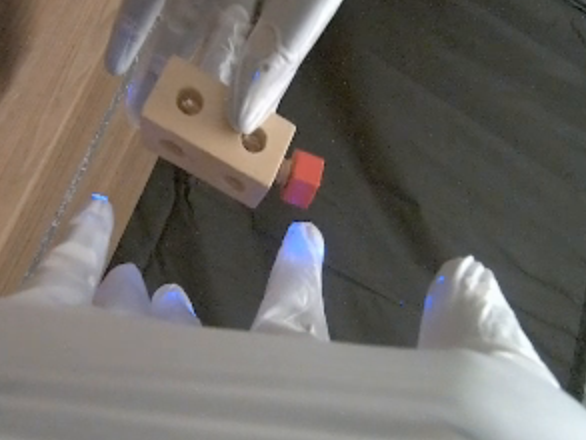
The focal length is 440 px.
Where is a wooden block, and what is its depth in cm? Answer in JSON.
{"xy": [217, 133], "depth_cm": 19.7}
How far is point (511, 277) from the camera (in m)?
0.793
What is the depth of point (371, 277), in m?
0.751
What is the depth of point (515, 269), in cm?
79.7
